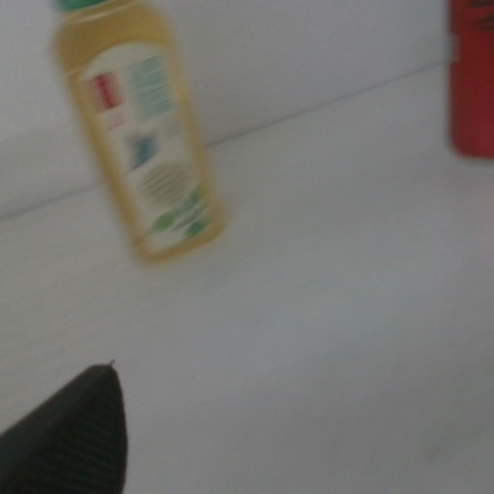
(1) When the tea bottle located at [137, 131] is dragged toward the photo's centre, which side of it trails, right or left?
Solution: Left.
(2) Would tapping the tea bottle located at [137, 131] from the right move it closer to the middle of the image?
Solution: No.
